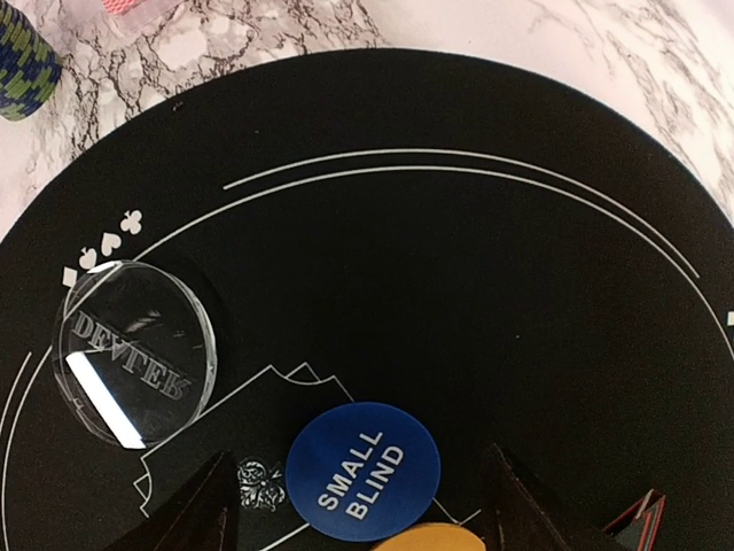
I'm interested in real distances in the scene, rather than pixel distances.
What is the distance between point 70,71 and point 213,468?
17.6 cm

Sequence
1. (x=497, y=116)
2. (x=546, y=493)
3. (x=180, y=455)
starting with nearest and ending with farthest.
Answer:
1. (x=546, y=493)
2. (x=180, y=455)
3. (x=497, y=116)

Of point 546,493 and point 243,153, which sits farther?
point 243,153

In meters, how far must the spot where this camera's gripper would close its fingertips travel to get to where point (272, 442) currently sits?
0.036

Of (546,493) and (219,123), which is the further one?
(219,123)

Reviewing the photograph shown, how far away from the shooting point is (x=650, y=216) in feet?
0.446

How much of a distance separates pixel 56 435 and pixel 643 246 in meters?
0.242

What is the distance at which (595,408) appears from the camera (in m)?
0.123

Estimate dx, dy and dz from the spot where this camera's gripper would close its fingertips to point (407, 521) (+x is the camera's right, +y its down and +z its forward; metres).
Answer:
(0.015, 0.029, 0.017)

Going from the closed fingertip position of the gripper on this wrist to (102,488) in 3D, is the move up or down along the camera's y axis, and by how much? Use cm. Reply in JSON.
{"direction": "down", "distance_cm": 2.6}

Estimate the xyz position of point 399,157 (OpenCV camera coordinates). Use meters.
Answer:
(0.014, -0.039, 0.131)

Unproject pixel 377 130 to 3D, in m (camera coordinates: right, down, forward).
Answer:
(0.007, -0.049, 0.132)

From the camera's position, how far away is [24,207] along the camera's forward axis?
0.122 meters

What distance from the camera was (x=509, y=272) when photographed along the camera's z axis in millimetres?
128

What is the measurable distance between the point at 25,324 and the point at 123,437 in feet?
0.203

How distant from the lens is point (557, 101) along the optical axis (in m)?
0.140

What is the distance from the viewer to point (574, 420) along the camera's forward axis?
12.2 centimetres

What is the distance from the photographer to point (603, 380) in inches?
4.91

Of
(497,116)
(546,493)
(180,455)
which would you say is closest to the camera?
(546,493)

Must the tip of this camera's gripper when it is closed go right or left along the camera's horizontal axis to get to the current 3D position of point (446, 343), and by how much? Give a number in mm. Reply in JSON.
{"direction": "right", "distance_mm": 27}

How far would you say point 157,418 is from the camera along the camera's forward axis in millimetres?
109

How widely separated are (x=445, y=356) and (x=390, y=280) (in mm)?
30

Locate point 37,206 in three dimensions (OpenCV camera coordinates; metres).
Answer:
(-0.127, -0.026, 0.120)

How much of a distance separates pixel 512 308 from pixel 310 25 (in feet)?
0.440

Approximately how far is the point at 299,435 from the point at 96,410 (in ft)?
0.224

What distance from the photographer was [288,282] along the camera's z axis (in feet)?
0.402
